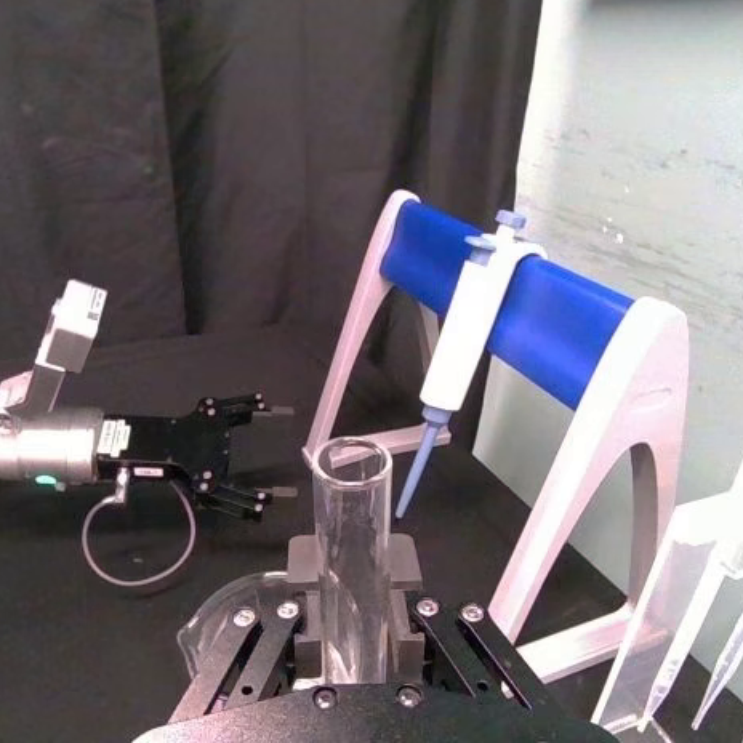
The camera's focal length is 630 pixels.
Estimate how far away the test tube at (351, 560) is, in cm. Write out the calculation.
Actual span ≈ 1.5 cm
Edge pixels: (319, 560), (388, 560)
Span in pixels = 388 − 319 = 69 px
Distance = focal length × actual span ÷ span in pixels = 630 × 1.5 ÷ 69 = 13.7 cm
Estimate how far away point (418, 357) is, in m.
1.015
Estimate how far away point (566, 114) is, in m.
0.839
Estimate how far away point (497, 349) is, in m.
0.423
